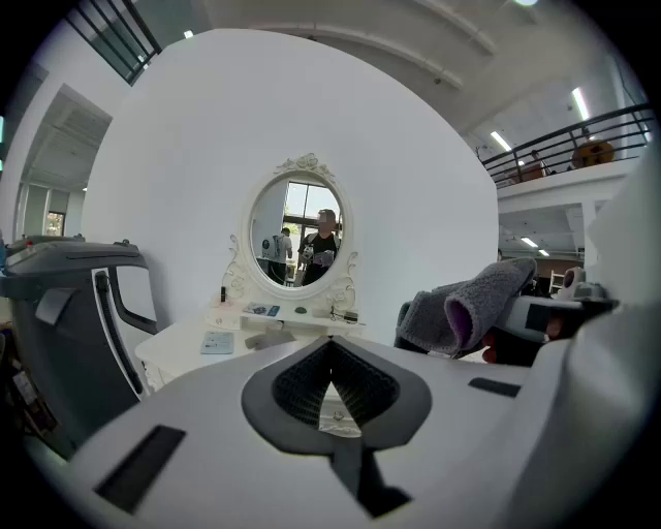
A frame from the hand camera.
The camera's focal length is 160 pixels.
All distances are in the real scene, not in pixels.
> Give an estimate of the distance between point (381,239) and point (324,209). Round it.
32 centimetres.
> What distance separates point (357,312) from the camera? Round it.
78 centimetres.
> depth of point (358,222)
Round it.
74 centimetres.
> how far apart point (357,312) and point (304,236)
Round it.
47 centimetres.
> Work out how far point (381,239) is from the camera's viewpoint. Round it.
76 centimetres.
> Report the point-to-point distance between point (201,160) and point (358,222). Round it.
89 centimetres.
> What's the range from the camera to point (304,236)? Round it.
74 centimetres.
